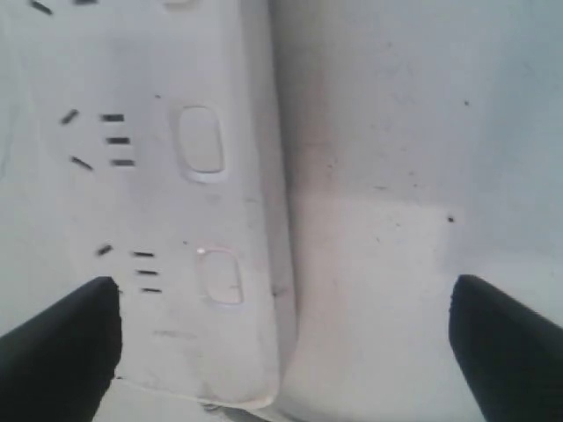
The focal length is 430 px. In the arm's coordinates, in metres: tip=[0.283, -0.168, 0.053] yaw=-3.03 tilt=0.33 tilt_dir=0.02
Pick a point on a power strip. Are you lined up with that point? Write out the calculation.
Power strip: pixel (145, 98)
Going straight down, the gripper lands at: (315, 253)
Offset right in the image: about -0.041 m
Offset up in the image: about 0.055 m
Image right, in the arm's axes = (cos(yaw), sin(yaw)) = (cos(-3.03), sin(-3.03)) = (-0.994, -0.111)
Image up, in the arm's axes = (-sin(yaw), cos(yaw)) = (0.111, -0.994)
Move = offset right * image right + offset up * image up = -0.041 * (-0.994, -0.111) + 0.055 * (0.111, -0.994) = (0.047, -0.050) m
New position = tip + move = (0.283, -0.168) + (0.047, -0.050) = (0.330, -0.218) m
Length of the move = sqrt(0.047^2 + (-0.050)^2) = 0.069 m
Lined up (within 0.02 m)? 0.069 >= 0.02, so no
